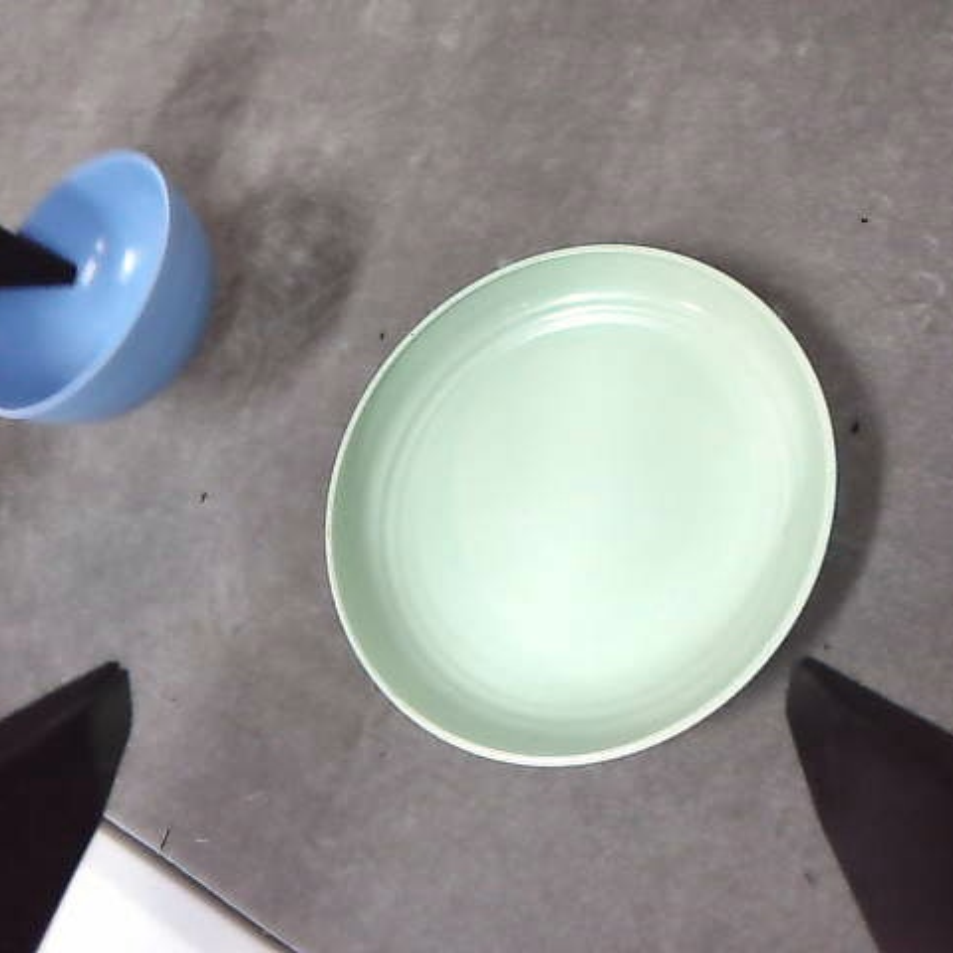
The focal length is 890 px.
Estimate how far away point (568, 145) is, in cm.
40.9
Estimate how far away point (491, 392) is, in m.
0.376
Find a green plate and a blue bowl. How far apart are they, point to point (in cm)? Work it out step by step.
Green plate: at (582, 495), depth ≈ 34.8 cm
Blue bowl: at (60, 358), depth ≈ 47.4 cm
Gap in the image plane ≈ 26.7 cm
Depth gap = 47.4 − 34.8 = 12.6 cm
Total distance = √(gap in the image plane² + depth gap²) = √(26.7² + 12.6²) = 29.5 cm
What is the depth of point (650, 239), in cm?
37.6
